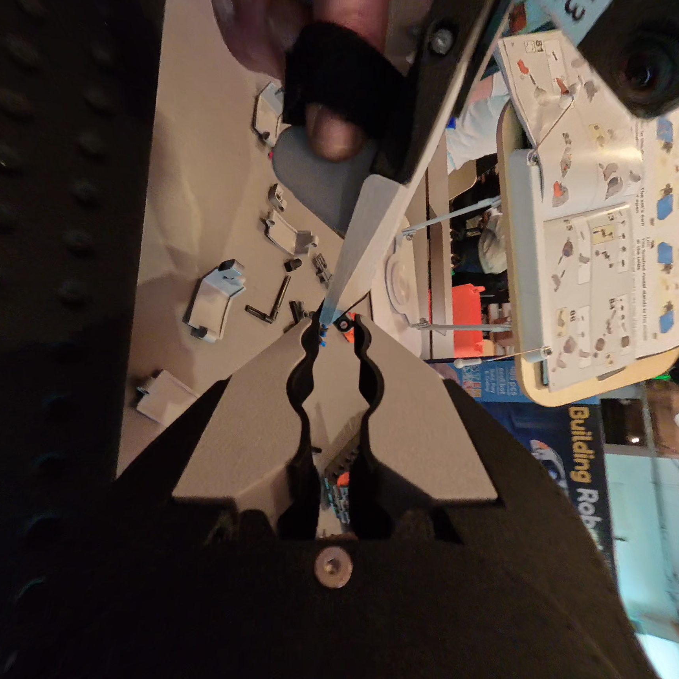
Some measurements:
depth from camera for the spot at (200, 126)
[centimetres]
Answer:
~20.8cm
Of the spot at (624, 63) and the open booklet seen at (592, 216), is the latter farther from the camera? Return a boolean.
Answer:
true
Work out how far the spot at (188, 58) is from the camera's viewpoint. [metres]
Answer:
~0.205m
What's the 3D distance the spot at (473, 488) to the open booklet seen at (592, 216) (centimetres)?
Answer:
~39.4cm
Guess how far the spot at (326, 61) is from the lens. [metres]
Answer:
~0.104m
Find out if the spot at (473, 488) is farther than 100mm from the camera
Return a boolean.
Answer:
false
